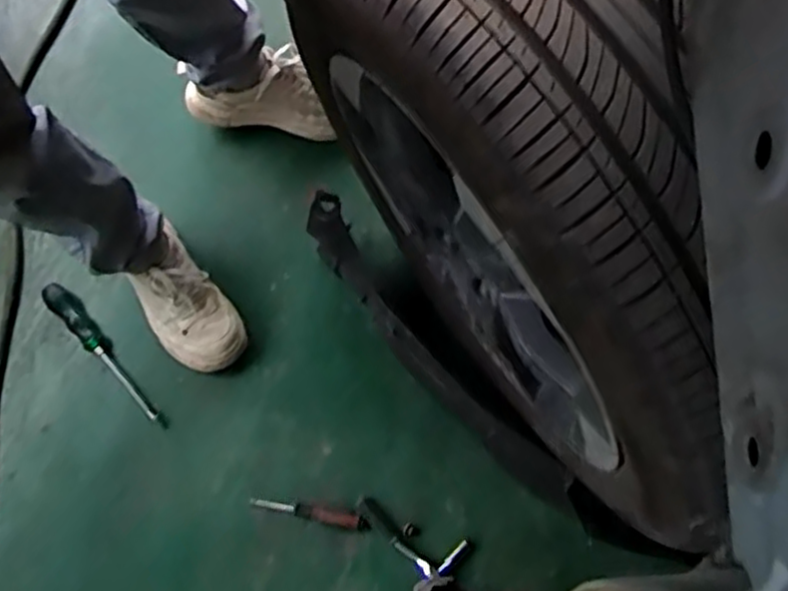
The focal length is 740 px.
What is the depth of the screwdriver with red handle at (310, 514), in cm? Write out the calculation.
Opposite edges: (249, 503), (368, 523)
Actual size ≈ 15.3 cm
Apparent size = √((368 - 249)² + (523 - 503)²) = 121 px
Depth = focal length × actual size / apparent size = 740 × 15.3 / 121 = 93.6 cm
